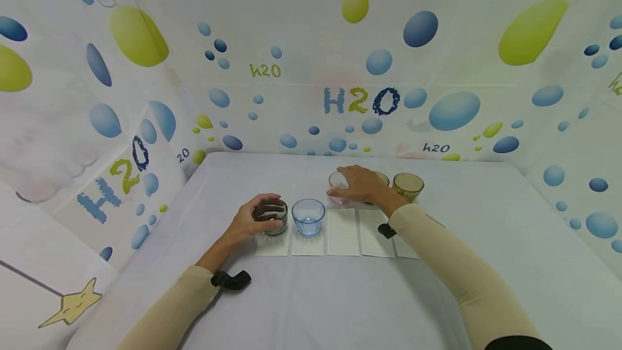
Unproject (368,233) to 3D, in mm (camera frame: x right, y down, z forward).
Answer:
(120, 155, 546)

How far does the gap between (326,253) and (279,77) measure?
485 mm

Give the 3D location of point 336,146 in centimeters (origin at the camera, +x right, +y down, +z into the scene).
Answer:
(5.9, -9.8, 75.2)

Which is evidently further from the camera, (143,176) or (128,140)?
(143,176)

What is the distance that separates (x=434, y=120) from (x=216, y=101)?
61.6 cm

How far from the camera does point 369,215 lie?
1.937 ft

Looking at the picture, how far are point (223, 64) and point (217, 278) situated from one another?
0.53 metres

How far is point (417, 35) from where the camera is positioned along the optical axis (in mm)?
492

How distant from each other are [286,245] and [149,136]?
0.41 meters

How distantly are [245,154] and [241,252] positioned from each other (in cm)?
38.5

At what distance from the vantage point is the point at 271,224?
1.544 feet

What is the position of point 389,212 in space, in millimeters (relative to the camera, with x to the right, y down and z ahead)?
(141, 83, 456)

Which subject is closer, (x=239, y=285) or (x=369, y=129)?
(x=239, y=285)

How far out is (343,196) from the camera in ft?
1.77

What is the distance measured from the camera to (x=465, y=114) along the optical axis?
2.094 feet

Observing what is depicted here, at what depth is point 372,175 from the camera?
1.739 ft

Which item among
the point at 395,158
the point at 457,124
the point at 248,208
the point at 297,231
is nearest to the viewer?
the point at 248,208

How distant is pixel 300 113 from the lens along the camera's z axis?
66.5 centimetres

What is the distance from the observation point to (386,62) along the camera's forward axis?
1.762 ft

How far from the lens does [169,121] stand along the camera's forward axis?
2.120 ft

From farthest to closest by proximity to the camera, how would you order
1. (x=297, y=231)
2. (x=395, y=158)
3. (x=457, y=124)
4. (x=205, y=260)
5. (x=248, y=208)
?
(x=395, y=158) → (x=457, y=124) → (x=297, y=231) → (x=248, y=208) → (x=205, y=260)

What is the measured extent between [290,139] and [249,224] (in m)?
0.38
